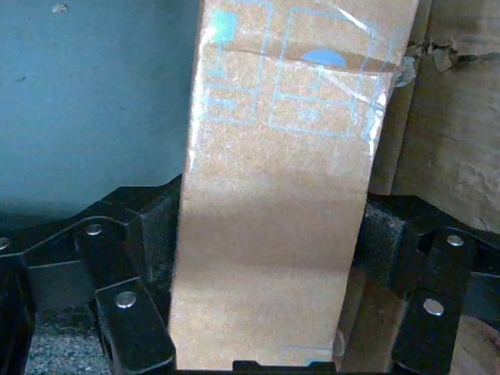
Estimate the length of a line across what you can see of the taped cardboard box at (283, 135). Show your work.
Physical size ≈ 5.2 cm
Edge pixels: (191, 126), (376, 145)
Apparent size = √((376 - 191)² + (145 - 126)²) = 186 px
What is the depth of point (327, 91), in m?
0.123
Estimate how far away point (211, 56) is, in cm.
12.1
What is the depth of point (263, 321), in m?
0.140
